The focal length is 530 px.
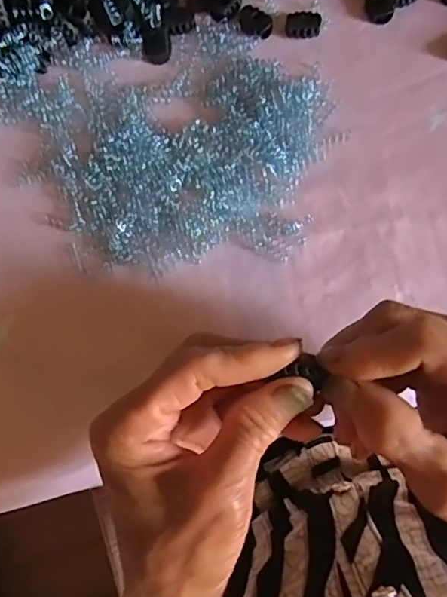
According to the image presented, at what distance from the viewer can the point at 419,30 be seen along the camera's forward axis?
341 mm

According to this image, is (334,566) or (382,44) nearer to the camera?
(334,566)

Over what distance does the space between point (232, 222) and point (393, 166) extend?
104 mm

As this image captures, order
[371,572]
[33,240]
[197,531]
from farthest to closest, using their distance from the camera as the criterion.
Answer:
[33,240], [371,572], [197,531]

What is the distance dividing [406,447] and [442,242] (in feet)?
0.510

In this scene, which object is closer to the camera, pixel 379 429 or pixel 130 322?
pixel 379 429

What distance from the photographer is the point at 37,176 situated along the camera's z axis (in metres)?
0.318

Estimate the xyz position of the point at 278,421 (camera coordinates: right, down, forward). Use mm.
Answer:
(22, 49, 208)

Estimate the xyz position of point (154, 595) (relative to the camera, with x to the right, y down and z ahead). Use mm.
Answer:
(-26, 111, 196)

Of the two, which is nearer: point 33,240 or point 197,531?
point 197,531

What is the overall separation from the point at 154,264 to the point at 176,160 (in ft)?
0.208

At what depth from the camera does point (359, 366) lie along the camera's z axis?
0.654ft

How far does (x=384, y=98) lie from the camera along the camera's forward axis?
328 millimetres

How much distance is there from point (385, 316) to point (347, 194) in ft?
0.413

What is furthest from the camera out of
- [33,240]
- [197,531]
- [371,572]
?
[33,240]

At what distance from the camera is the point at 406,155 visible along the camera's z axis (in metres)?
0.321

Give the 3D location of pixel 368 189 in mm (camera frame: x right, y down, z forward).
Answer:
(86, -65, 314)

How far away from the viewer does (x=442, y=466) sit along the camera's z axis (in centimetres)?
19.0

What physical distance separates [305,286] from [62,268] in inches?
5.50

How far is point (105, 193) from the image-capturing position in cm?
31.1

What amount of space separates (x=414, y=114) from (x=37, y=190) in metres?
0.233

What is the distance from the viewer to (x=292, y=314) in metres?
0.297

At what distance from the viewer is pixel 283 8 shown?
13.75 inches
